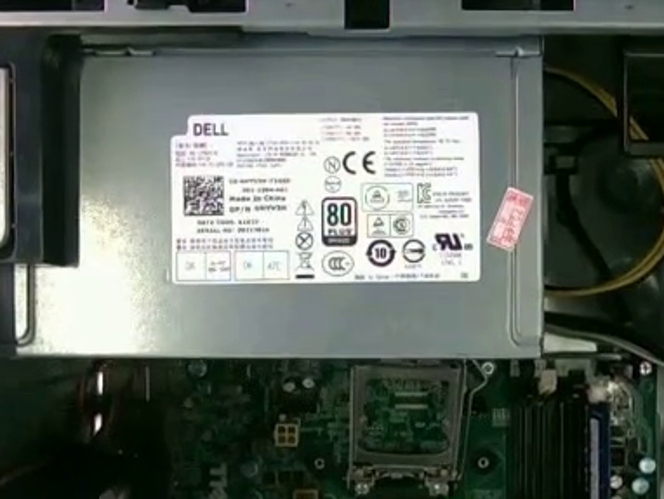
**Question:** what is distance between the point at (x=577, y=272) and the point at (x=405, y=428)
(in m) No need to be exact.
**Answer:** About 0.11m

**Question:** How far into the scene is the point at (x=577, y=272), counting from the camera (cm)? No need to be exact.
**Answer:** About 32cm

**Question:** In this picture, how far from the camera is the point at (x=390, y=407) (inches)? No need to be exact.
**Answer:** About 12in

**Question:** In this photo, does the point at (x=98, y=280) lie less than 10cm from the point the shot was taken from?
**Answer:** No

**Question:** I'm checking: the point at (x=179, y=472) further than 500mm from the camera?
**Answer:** No

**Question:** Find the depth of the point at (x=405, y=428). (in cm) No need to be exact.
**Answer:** About 31cm

